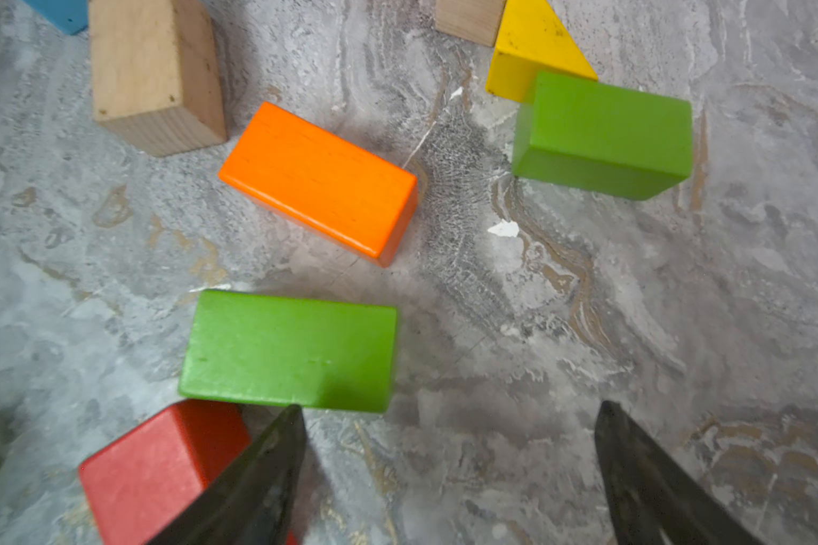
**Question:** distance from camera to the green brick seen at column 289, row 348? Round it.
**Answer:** Approx. 0.11 m

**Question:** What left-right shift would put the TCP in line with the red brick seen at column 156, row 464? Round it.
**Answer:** Left: 0.08 m

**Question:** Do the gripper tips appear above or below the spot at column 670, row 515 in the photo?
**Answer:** Above

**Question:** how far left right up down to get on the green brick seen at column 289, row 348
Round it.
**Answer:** Left: 0.05 m / up: 0.01 m

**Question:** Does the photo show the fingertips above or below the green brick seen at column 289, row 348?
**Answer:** Below

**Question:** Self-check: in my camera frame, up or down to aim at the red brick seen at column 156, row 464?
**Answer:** Down

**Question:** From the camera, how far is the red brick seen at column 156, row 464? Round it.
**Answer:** Approx. 0.10 m

